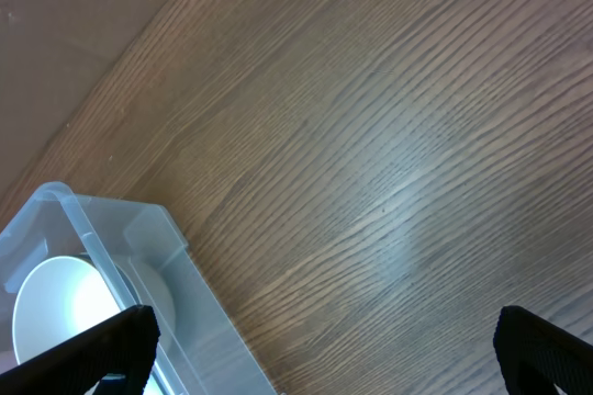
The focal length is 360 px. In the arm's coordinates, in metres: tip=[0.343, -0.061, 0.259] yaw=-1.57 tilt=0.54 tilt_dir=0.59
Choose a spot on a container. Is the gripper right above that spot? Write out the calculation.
Container: pixel (110, 230)
Where the gripper would land: (409, 236)
Error right in the image ≈ -0.282 m
Error up in the image ≈ 0.003 m
Image right, in the arm's axes = (cos(yaw), sin(yaw)) = (cos(-1.57), sin(-1.57)) = (0.001, -1.000)
Image up, in the arm's axes = (-sin(yaw), cos(yaw)) = (1.000, 0.001)
Move = error right · image right + error up · image up = -0.282 · (0.001, -1.000) + 0.003 · (1.000, 0.001) = (0.003, 0.282) m
Target = tip + move = (0.343, -0.061) + (0.003, 0.282) = (0.346, 0.221) m
Length of the move = √(0.003² + 0.282²) = 0.282 m
Lined up (within 0.02 m)? 0.282 ≥ 0.02, so no
